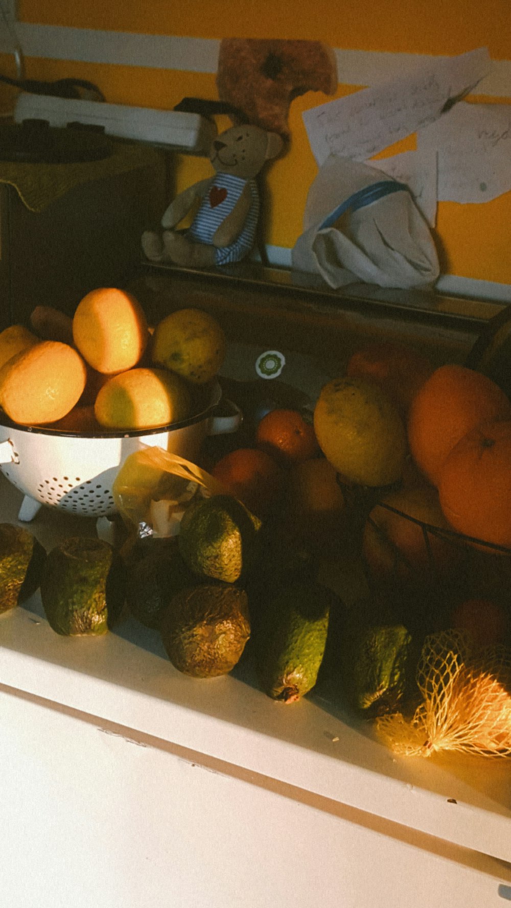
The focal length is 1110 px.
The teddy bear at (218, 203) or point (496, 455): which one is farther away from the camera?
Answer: the teddy bear at (218, 203)
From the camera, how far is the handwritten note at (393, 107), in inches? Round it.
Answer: 47 inches
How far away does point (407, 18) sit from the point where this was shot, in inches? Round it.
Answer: 46 inches
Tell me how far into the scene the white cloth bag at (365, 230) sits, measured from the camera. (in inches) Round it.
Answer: 47 inches
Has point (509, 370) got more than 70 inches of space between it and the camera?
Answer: no
